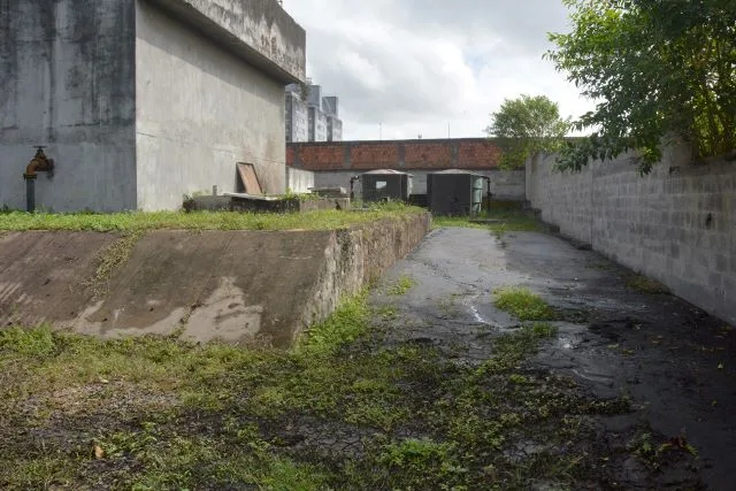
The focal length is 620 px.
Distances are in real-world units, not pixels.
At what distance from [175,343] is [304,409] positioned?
1.54 m

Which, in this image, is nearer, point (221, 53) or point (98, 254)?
point (98, 254)

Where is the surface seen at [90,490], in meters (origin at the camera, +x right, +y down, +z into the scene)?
(-1.12, 0.98, 2.47)

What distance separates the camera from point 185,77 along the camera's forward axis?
9.84 metres

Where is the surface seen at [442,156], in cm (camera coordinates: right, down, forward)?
(387, -462, 3212)

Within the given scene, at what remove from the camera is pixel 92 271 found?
17.8 feet

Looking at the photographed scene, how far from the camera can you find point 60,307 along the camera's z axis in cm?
497

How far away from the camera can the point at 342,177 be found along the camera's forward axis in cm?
3142

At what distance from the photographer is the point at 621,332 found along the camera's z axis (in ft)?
17.4

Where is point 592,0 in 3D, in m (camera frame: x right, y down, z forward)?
(3.33, -3.62, 9.10)

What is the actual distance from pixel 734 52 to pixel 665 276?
2854mm

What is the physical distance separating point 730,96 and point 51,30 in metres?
8.47

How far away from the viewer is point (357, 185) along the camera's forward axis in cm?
3075

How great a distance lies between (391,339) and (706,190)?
367cm

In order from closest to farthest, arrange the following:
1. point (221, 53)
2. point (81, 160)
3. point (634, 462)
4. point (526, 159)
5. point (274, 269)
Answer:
point (634, 462)
point (274, 269)
point (81, 160)
point (221, 53)
point (526, 159)

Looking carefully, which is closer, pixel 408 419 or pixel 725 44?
pixel 408 419

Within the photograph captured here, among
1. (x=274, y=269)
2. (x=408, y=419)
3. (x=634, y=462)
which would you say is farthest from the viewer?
(x=274, y=269)

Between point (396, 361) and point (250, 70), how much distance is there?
958cm

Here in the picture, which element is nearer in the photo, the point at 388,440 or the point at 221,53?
the point at 388,440

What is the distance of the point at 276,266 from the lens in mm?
5254

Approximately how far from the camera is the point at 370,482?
2568 millimetres

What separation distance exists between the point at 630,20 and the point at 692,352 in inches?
130

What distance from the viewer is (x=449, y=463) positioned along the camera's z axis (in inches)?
107
